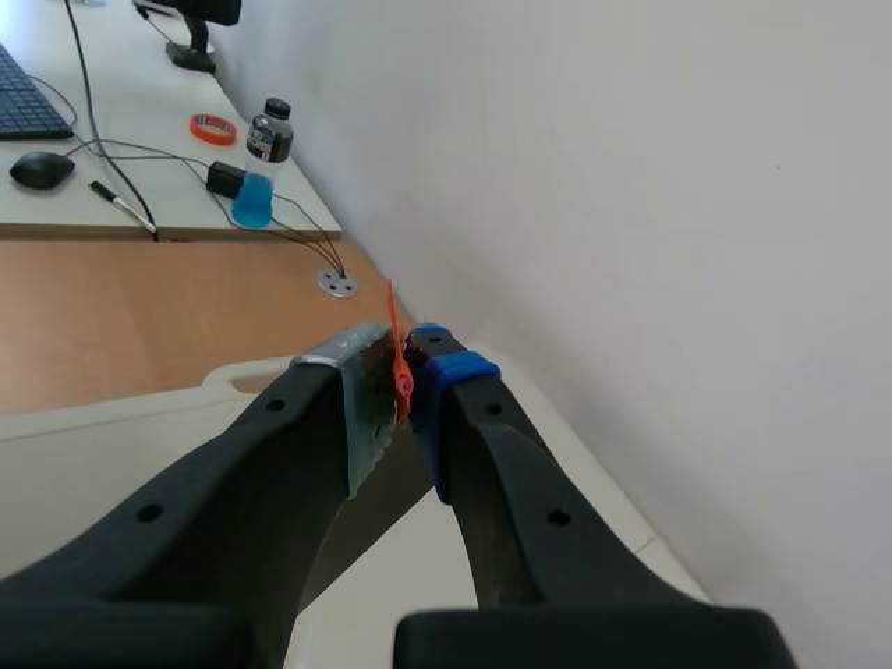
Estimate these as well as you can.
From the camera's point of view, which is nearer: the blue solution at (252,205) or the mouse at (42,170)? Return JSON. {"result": "mouse"}
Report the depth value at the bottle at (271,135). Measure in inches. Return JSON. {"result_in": 34.0}
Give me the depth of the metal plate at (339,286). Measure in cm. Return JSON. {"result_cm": 98.0}
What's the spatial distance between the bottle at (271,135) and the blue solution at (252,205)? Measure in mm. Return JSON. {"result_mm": 144}
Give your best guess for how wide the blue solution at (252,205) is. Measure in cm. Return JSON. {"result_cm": 5.8}
